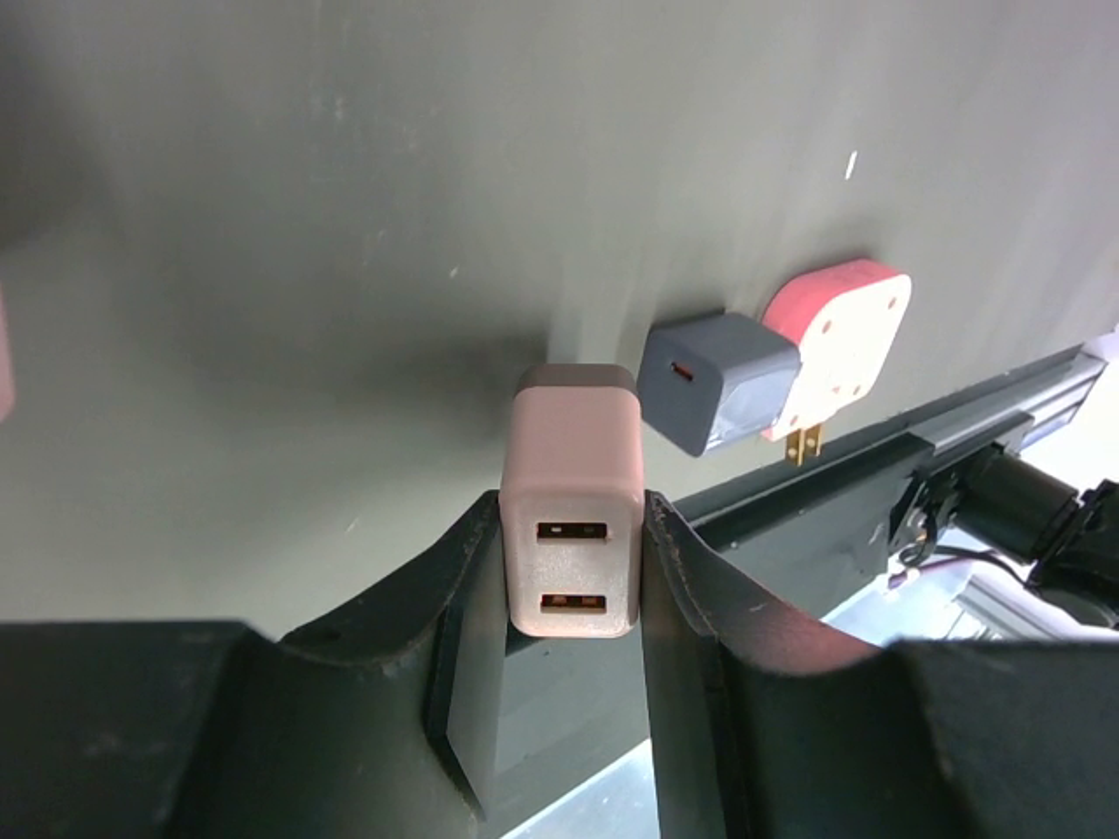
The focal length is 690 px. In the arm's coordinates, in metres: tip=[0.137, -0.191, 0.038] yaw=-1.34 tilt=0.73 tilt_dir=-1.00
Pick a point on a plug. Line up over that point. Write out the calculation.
Plug: pixel (572, 479)
Going straight down, the gripper lands at: (494, 442)
Error right in the image ≈ -0.011 m (as if seen from straight overhead; perspective puts the point's pixel right of the landing spot)
Error up in the image ≈ 0.024 m (as if seen from straight overhead; perspective puts the point's pixel below the landing spot)
Image right, in the arm's axes = (cos(yaw), sin(yaw)) = (cos(-1.34), sin(-1.34)) = (0.229, -0.973)
Image up, in the arm's axes = (-sin(yaw), cos(yaw)) = (0.973, 0.229)
Move = error right × image right + error up × image up = -0.011 × (0.229, -0.973) + 0.024 × (0.973, 0.229) = (0.021, 0.016) m
Target = tip + move = (0.137, -0.191) + (0.021, 0.016) = (0.158, -0.175) m
Distance to move = √(0.021² + 0.016²) = 0.026 m
Lined up before the move (within 0.02 m)? 0.026 ≥ 0.02, so no
